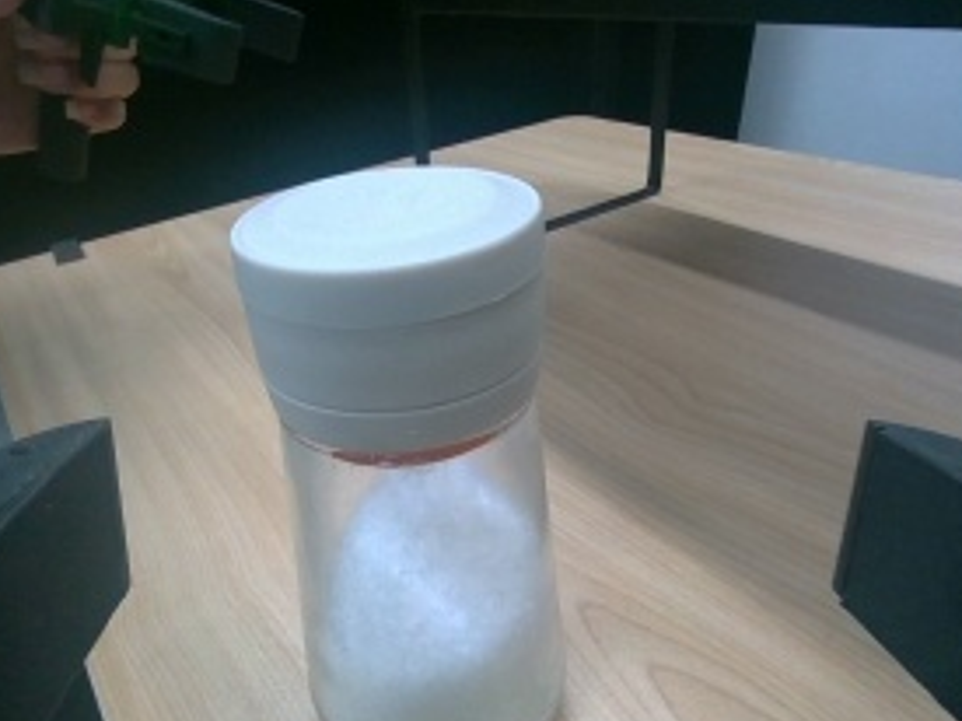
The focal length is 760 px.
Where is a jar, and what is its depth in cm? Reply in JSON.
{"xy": [390, 257], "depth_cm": 12.0}
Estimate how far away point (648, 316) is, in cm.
39.1
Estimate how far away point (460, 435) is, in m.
0.14
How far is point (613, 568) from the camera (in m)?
0.24
